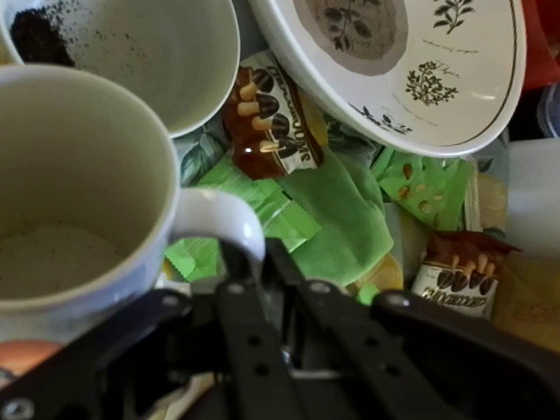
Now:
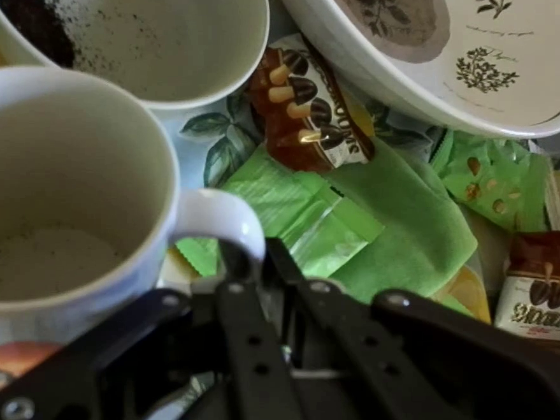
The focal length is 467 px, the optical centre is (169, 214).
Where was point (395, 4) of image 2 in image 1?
[360, 18]
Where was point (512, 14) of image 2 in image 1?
[462, 32]
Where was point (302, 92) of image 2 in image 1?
[266, 108]
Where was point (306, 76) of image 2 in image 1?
[271, 93]
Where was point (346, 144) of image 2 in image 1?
[299, 154]
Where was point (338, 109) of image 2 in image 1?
[296, 123]
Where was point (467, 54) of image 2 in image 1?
[418, 67]
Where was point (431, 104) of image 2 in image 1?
[368, 129]
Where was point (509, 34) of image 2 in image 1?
[457, 51]
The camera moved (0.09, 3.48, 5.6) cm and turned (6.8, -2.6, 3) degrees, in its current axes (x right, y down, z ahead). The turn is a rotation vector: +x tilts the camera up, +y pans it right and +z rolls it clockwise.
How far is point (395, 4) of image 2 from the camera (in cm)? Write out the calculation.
In image 1: (360, 18)
Lens distortion: small
Corrected for the turn = (360, 18) rotated by (-6.8, 2.6, -3) degrees = (367, 68)
Parallax in y = 68 - 4 = 64 px
Pixels from centre = 68 - 214 = -146 px
Depth = (focal length * move down - pixels from centre * move ahead) / parallax = (467 * 3.48 - (-146) * 5.6) / 64 = (1625.16 - (-817.6)) / 64 = 2442.76 / 64 = 38.2 cm
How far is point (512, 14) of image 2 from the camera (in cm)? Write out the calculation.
In image 1: (462, 32)
Lens distortion: small
Corrected for the turn = (462, 32) rotated by (-6.8, 2.6, -3) degrees = (471, 74)
Parallax in y = 74 - 14 = 60 px
Pixels from centre = 74 - 214 = -140 px
Depth = (focal length * move down - pixels from centre * move ahead) / parallax = (467 * 3.48 - (-140) * 5.6) / 60 = (1625.16 - (-784)) / 60 = 2409.16 / 60 = 40.2 cm
